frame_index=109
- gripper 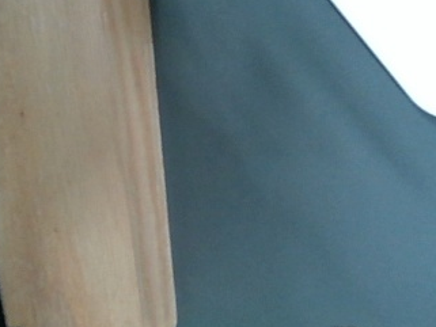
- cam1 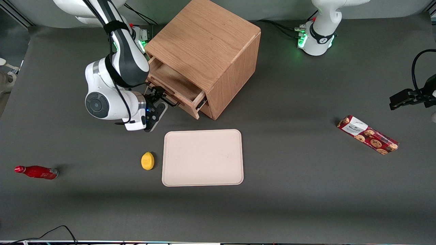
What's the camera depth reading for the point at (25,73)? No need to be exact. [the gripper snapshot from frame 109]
15 cm.
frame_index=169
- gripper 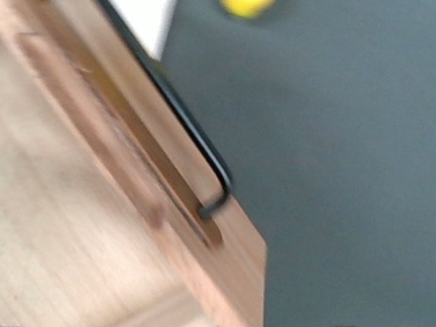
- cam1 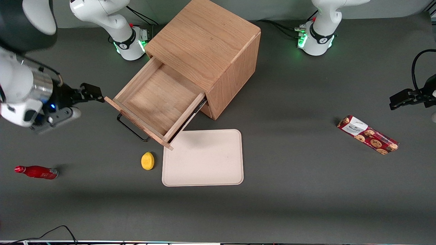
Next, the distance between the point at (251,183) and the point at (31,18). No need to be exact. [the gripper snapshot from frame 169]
41 cm.
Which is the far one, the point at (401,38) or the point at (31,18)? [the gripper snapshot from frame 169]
The point at (401,38).
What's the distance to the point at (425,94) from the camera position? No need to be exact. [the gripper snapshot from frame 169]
54 cm.
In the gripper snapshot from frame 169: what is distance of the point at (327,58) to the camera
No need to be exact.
54 cm.
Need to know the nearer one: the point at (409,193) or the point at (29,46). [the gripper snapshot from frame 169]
The point at (29,46).
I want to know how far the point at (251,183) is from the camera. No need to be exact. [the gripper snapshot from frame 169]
59 cm.
